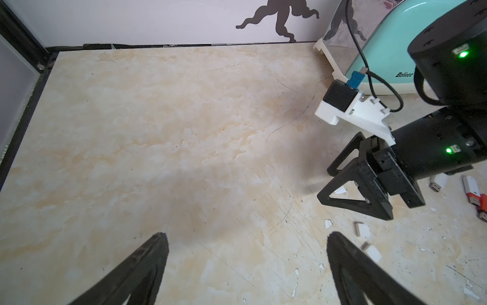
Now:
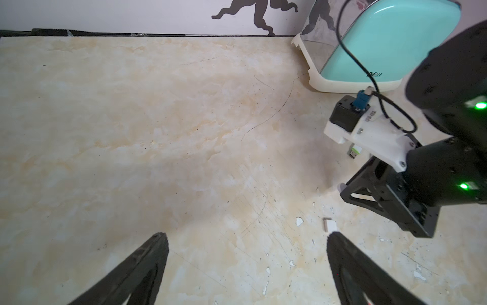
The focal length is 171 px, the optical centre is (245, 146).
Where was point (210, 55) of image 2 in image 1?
[235, 62]
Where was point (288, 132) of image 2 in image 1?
[313, 134]
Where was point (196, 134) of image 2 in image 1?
[223, 134]
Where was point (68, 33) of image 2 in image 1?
[112, 47]
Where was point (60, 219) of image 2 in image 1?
[102, 208]
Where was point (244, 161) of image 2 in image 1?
[269, 160]
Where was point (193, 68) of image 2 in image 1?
[219, 74]
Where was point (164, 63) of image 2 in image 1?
[193, 69]
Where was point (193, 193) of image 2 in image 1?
[220, 190]
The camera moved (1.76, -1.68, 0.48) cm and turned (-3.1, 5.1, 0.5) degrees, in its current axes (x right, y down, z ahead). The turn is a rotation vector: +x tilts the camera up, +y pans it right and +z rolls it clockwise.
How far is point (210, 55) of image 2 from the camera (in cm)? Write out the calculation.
In image 1: (235, 62)
Lens distortion: small, but non-square pixels can throw off triangulation
Depth by eye ≈ 39.7 cm
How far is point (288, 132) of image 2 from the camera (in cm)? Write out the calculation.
In image 1: (313, 134)
Lens distortion: small
Corrected for the turn = (313, 134) rotated by (3.1, -5.1, -0.5) degrees = (296, 125)
Disparity in x = 296 - 288 = 8 px, too small to triangulate
Depth by eye ≈ 34.3 cm
